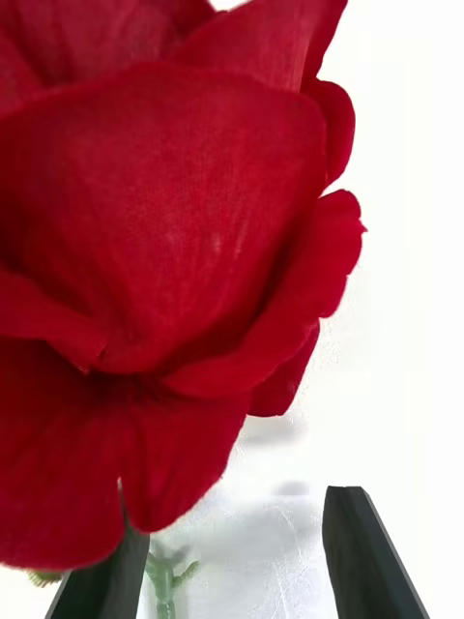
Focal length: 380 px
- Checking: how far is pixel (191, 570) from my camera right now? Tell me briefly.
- The depth of pixel (191, 570) is 11.7 centimetres.
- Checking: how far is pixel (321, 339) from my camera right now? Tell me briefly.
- The depth of pixel (321, 339) is 10.3 centimetres.
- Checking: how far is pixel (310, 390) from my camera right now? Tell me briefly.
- The depth of pixel (310, 390) is 10.5 centimetres.
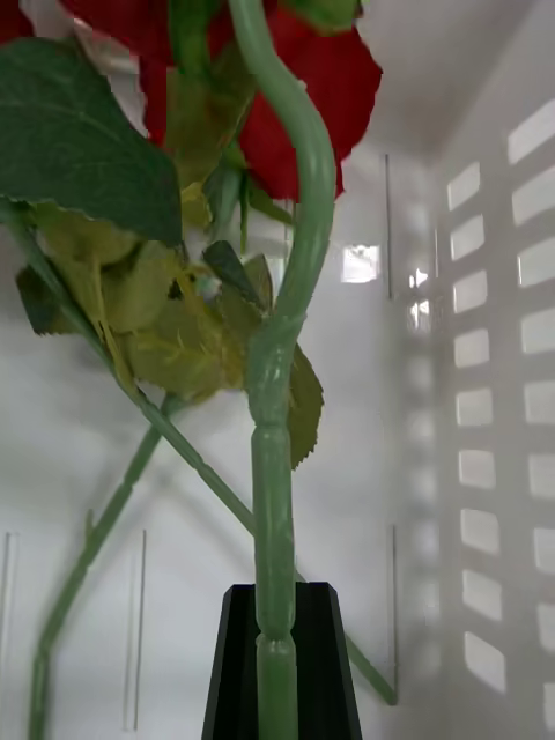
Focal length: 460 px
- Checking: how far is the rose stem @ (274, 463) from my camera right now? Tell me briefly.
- The depth of the rose stem @ (274, 463) is 8.3 centimetres.
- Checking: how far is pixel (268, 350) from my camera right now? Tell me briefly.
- The depth of pixel (268, 350) is 8.2 centimetres.
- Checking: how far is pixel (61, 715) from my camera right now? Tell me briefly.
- The depth of pixel (61, 715) is 16.5 centimetres.
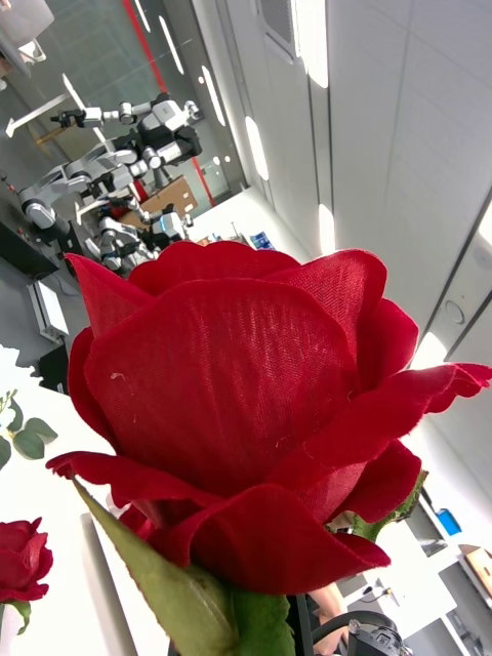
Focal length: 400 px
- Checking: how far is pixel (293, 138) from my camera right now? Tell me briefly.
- The depth of pixel (293, 138) is 493.9 centimetres.
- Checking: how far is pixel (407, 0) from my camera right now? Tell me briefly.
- The depth of pixel (407, 0) is 239.6 centimetres.
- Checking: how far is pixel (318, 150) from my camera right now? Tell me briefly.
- The depth of pixel (318, 150) is 448.6 centimetres.
